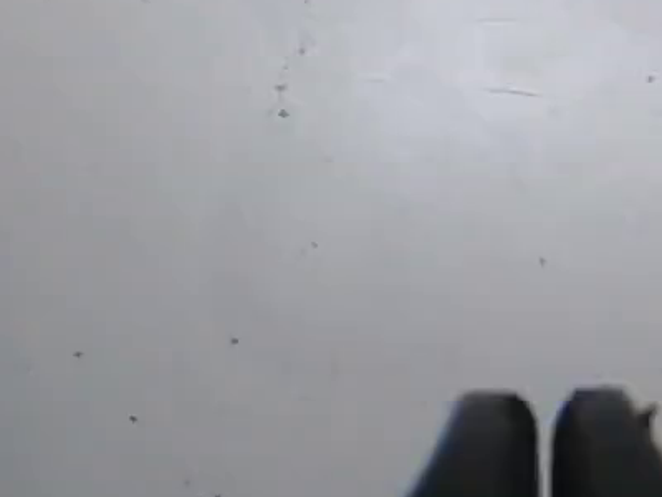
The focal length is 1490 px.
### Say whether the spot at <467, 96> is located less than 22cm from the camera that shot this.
No

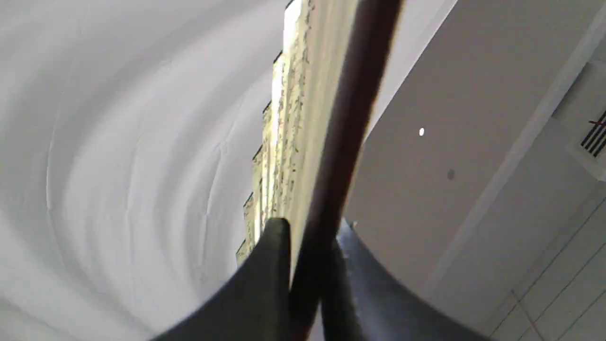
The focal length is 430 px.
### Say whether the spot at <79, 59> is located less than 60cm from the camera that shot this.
No

